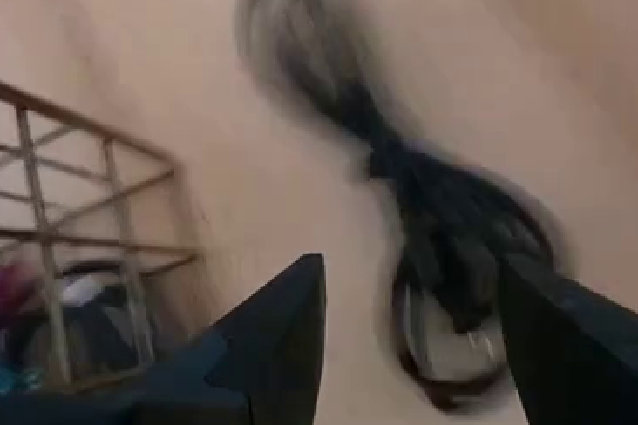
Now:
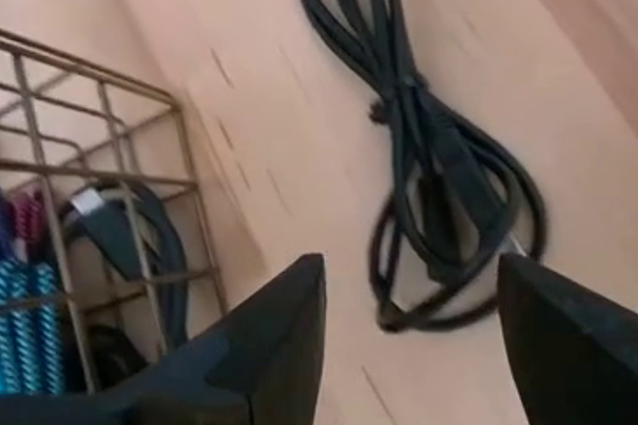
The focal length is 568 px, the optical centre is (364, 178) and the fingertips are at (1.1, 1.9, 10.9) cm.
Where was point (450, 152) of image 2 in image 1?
[455, 199]
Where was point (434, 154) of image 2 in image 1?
[440, 202]
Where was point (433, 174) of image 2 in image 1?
[441, 223]
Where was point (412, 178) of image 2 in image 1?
[422, 228]
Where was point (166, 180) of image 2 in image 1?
[162, 249]
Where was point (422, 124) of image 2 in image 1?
[426, 176]
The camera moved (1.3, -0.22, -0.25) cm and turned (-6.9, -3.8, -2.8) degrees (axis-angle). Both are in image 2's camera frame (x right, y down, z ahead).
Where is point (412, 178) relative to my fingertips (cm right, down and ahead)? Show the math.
Match in image 1: (422, 228)
Lens distortion: small
Without the rotation = (422, 228) rotated by (6.9, 3.8, 2.8) degrees = (459, 163)
Shift in x = 459 - 412 = 47 px
Pixels from centre = 459 - 364 = 95 px
Depth = (focal length * move right - pixels from centre * move ahead) / shift = (568 * 1.3 - 95 * (-0.25)) / 47 = (738.4 - (-23.75)) / 47 = 762.15 / 47 = 16.2 cm
Right of the camera = (x - centre x) * depth / focal length = (412 - 364) * 16.2 / 568 = 1.4 cm
Down from the camera = (y - centre y) * depth / focal length = (178 - 178) * 16.2 / 568 = 0.0 cm
Offset = (right, down, depth) - fingertips = (1.4, 0.0, 16.2) - (1.1, 1.9, 10.9) = (0.3, -1.9, 5.3) cm
Between the fingers? no
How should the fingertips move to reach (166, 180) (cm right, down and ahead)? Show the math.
Match in image 1: (162, 249)
Lens distortion: small
Without the rotation = (162, 249) rotated by (6.9, 3.8, 2.8) degrees = (203, 171)
Shift in x = 203 - 166 = 37 px
Pixels from centre = 203 - 364 = -161 px
Depth = (focal length * move right - pixels from centre * move ahead) / shift = (568 * 1.3 - (-161) * (-0.25)) / 37 = (738.4 - 40.25) / 37 = 698.15 / 37 = 18.9 cm
Right of the camera = (x - centre x) * depth / focal length = (166 - 364) * 18.9 / 568 = -6.6 cm
Down from the camera = (y - centre y) * depth / focal length = (180 - 178) * 18.9 / 568 = 0.1 cm
Offset = (right, down, depth) - fingertips = (-6.6, 0.1, 18.9) - (1.1, 1.9, 10.9) = (-7.7, -1.8, 8.0) cm
Between the fingers? no
